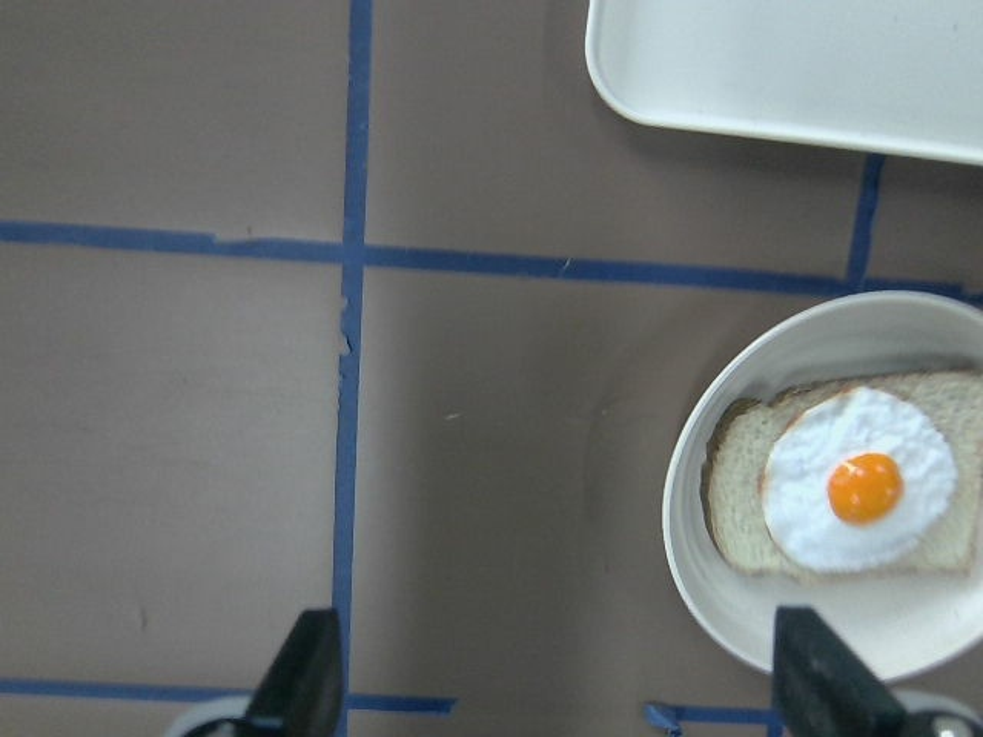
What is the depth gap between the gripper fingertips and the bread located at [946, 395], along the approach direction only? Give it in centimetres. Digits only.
18.1
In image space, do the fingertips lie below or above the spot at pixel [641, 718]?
above
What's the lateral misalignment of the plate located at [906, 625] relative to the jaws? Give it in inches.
right: 7.8
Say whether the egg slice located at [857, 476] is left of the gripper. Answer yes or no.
no
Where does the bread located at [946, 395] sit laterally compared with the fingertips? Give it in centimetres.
right: 19.9
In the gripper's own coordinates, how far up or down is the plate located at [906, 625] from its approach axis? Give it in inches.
down: 3.8
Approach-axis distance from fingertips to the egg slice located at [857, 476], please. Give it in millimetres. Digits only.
171
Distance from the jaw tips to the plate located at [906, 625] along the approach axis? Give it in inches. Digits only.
7.9
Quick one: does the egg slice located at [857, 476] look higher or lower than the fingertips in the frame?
higher
